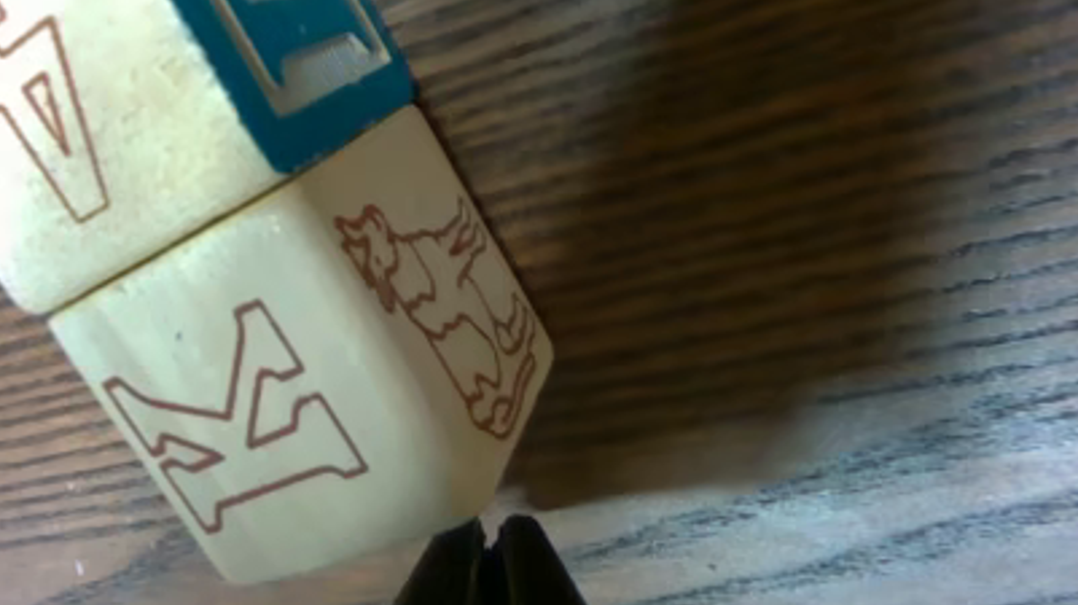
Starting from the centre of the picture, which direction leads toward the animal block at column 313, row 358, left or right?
left
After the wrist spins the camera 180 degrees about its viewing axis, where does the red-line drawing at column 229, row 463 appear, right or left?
right
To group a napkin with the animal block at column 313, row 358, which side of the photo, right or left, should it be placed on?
left
